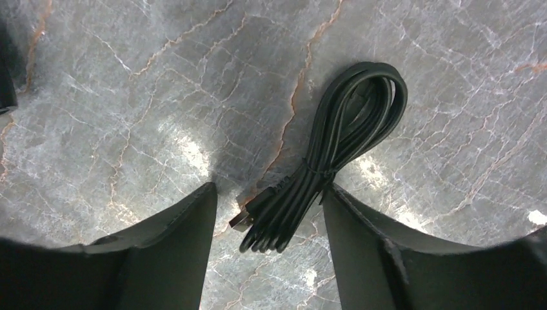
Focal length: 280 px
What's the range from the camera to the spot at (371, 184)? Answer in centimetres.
Its depth is about 15.1 centimetres.
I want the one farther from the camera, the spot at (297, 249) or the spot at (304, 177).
The spot at (297, 249) is further.
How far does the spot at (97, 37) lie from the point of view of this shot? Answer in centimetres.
Estimated at 12.9 centimetres.
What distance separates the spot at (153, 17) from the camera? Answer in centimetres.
Roughly 12.6 centimetres.
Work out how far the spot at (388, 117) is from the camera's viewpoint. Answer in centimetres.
Somewhere near 13.3 centimetres.
